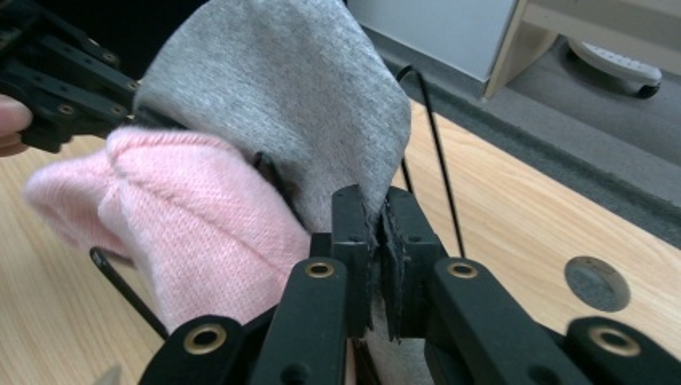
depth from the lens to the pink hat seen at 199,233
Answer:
Looks like 0.107 m.
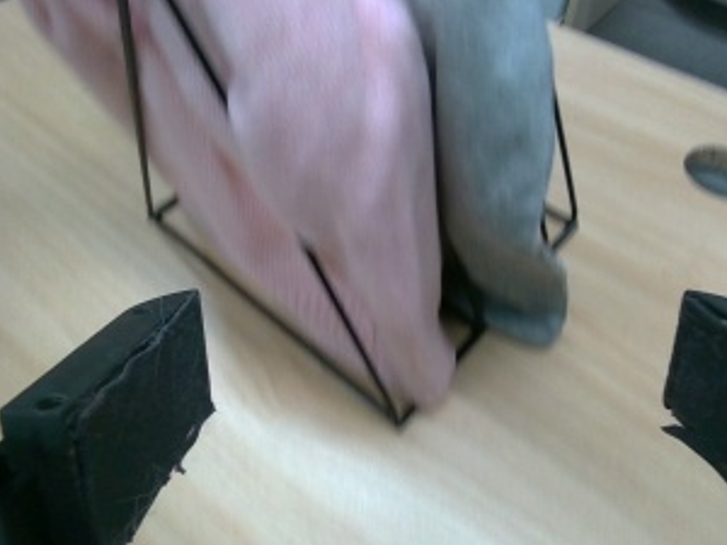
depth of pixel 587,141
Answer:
Looks like 0.342 m.
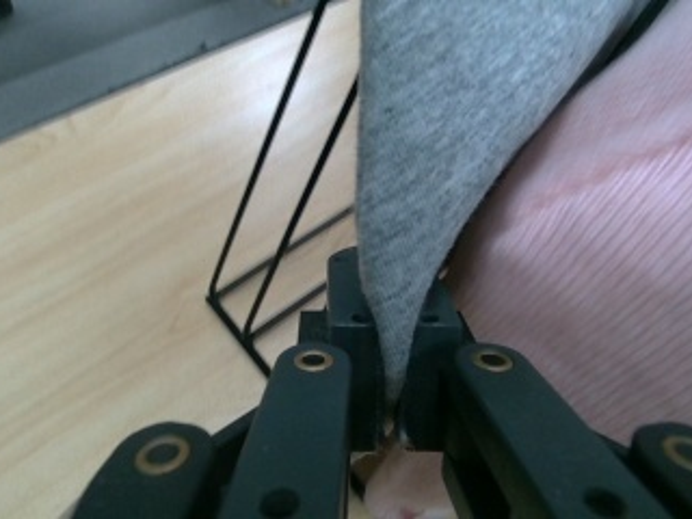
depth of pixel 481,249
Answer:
Looks like 0.082 m.
